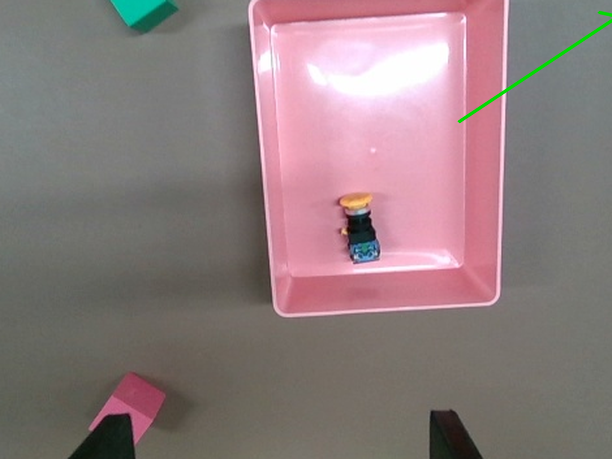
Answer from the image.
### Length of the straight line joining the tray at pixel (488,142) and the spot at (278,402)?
about 42.7cm

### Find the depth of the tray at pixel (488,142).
about 51.9cm

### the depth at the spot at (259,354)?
about 66.2cm

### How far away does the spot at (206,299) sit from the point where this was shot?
about 64.5cm

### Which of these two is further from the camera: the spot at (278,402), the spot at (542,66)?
the spot at (278,402)

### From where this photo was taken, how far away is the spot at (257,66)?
about 48.0cm

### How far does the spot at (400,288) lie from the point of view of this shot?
about 58.2cm

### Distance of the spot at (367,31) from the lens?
about 56.0cm

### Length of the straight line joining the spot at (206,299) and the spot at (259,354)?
about 10.1cm

